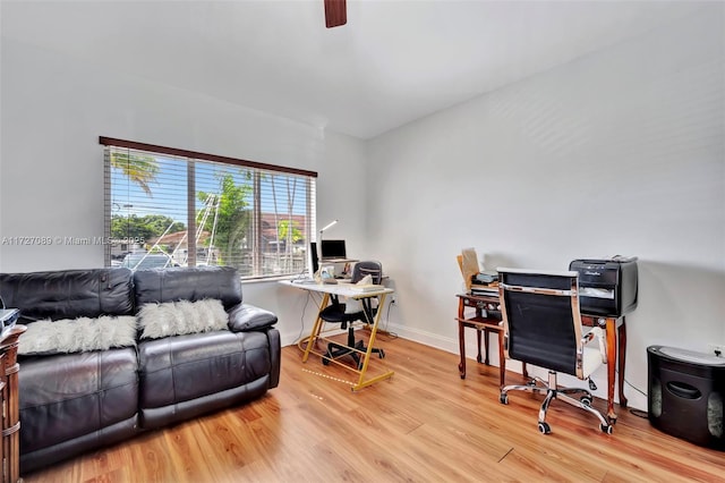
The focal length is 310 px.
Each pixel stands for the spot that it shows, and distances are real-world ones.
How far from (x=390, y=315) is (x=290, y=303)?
1323 mm

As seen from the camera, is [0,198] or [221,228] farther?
[221,228]

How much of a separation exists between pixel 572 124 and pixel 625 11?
0.75 meters

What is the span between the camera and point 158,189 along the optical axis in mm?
2918

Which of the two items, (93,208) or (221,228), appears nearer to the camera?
(93,208)

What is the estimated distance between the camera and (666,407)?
1909 mm

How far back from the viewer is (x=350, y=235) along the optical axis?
4309 millimetres

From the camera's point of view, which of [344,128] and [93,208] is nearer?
[93,208]

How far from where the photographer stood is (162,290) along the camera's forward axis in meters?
2.54

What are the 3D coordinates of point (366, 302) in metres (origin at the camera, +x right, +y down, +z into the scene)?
(0.04, 0.61, 3.11)

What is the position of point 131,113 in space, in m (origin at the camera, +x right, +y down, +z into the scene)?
(-2.05, -1.13, 2.75)

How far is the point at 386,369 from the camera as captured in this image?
2.94 m

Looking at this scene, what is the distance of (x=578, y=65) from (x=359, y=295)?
260 cm

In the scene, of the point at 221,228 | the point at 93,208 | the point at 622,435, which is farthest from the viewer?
the point at 221,228

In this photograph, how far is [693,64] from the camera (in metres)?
2.05

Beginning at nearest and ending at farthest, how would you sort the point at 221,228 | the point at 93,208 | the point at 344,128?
the point at 93,208 → the point at 221,228 → the point at 344,128

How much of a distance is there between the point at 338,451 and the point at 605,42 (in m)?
3.39

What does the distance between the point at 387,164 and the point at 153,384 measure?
11.1ft

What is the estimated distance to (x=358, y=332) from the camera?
4.15 m

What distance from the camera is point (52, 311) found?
2.12 meters

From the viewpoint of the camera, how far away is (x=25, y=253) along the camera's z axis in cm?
234

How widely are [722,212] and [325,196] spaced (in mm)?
3475

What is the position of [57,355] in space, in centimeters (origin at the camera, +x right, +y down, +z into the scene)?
(-177, 66, 180)
